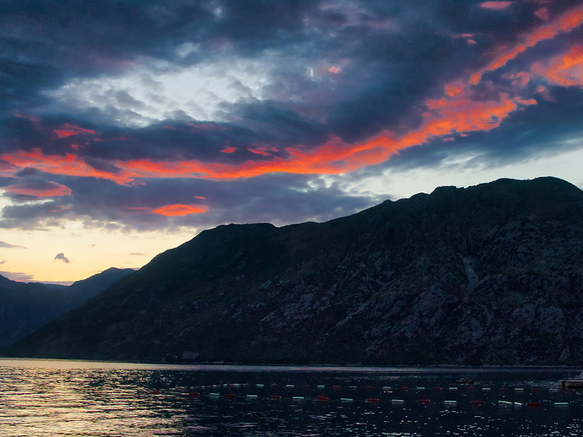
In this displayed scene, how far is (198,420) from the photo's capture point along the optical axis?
7102 centimetres

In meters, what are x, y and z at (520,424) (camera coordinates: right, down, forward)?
(21.01, 18.84, 68.24)

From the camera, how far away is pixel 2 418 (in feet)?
228

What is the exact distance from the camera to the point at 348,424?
66368mm

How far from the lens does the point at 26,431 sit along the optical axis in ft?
194

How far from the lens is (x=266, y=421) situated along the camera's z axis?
69806 mm

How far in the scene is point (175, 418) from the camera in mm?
72031

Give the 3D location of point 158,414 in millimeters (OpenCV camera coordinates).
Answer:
(-13861, 20302, 77196)

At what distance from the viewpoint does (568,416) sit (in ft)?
243

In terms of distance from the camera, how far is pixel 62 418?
70931mm

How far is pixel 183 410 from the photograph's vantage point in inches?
3220
